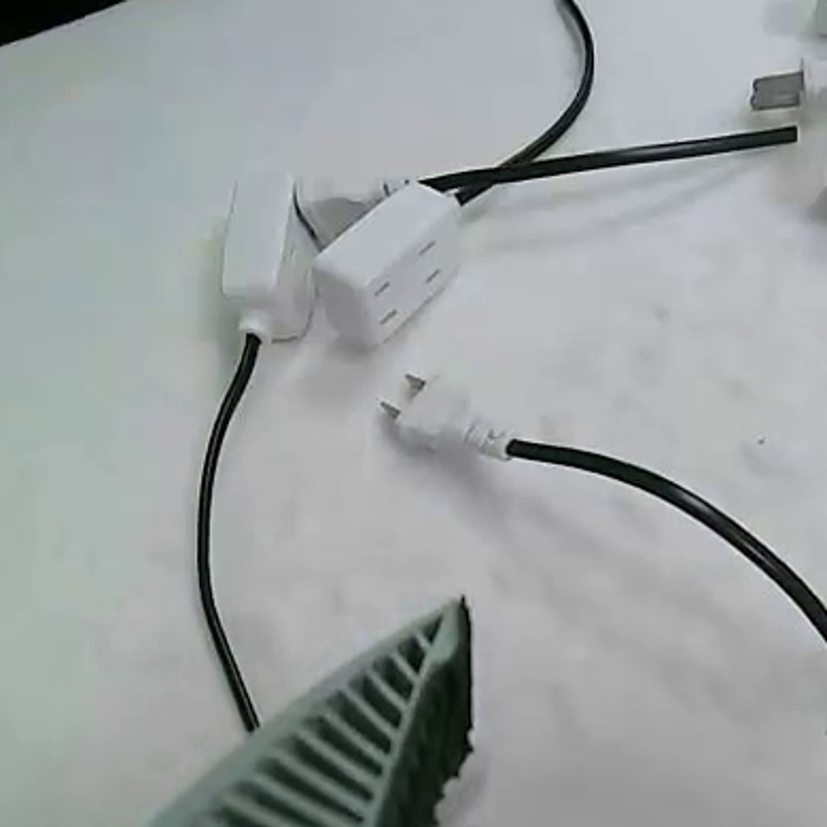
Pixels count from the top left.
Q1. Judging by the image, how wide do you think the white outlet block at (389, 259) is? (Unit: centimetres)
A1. 3.2

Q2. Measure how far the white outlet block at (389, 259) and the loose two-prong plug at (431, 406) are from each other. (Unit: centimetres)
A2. 4.8

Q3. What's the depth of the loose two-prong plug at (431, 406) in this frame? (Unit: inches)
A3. 11.2

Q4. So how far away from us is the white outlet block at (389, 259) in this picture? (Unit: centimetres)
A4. 29.3

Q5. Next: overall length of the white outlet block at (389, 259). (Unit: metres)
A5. 0.054

